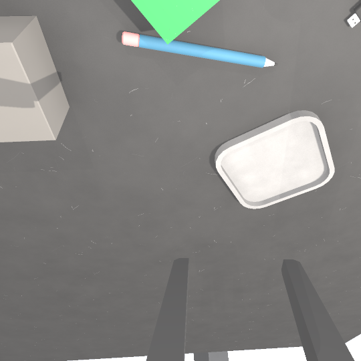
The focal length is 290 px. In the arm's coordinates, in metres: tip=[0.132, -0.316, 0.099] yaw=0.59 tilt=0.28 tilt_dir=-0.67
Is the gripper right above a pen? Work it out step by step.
Pen: at (195, 50)
Spot straight below the gripper: (197, 53)
Gap right in the image: about -0.002 m
Gap up in the image: about 0.003 m
Image right, in the arm's axes = (cos(yaw), sin(yaw)) = (cos(0.59), sin(0.59)) = (0.831, 0.556)
Image up, in the arm's axes = (-sin(yaw), cos(yaw)) = (-0.556, 0.831)
Move = gap right * image right + gap up * image up = -0.002 * (0.831, 0.556) + 0.003 * (-0.556, 0.831) = (-0.003, 0.001) m
New position = tip + move = (0.132, -0.316) + (-0.003, 0.001) = (0.129, -0.315) m
Length of the move = sqrt((-0.003)^2 + 0.001^2) = 0.003 m
Lined up (within 0.02 m)? 0.003 < 0.02, so yes
